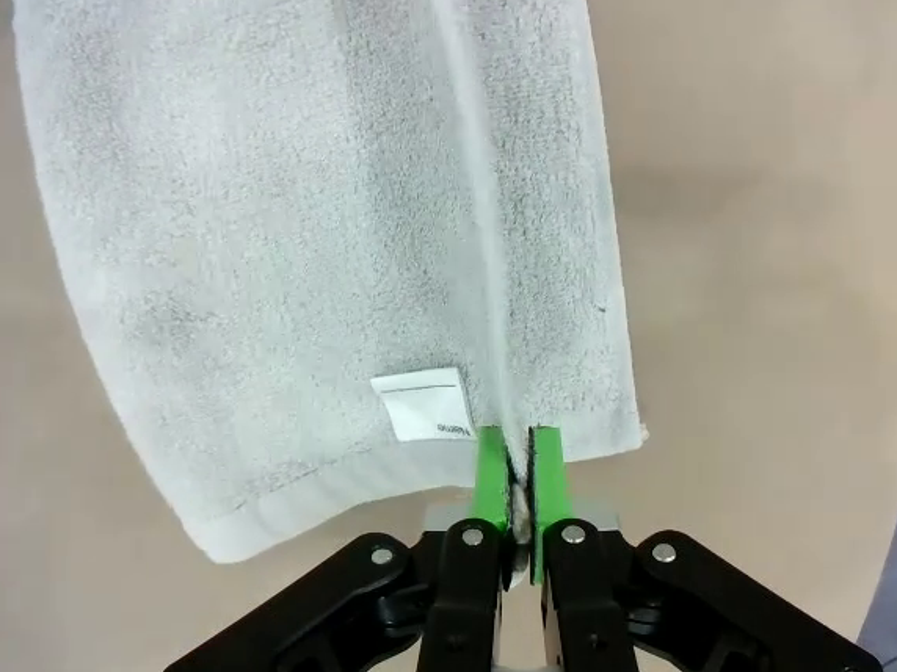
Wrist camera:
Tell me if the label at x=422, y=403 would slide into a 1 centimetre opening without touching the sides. no
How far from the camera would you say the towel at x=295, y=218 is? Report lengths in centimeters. 16.2
